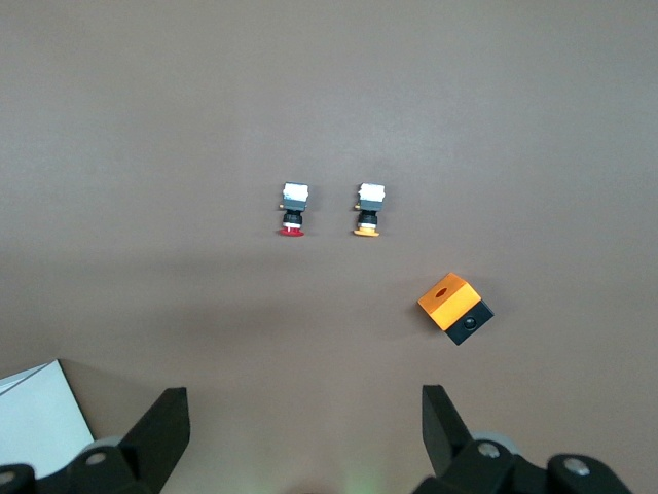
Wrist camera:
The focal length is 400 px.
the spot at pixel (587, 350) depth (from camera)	0.66 metres
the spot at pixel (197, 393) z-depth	0.65 metres
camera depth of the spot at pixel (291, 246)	0.62 metres
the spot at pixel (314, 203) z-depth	0.61 metres
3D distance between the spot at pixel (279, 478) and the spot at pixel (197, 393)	0.21 metres
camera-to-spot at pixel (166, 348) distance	0.64 metres
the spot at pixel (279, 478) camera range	0.68 metres
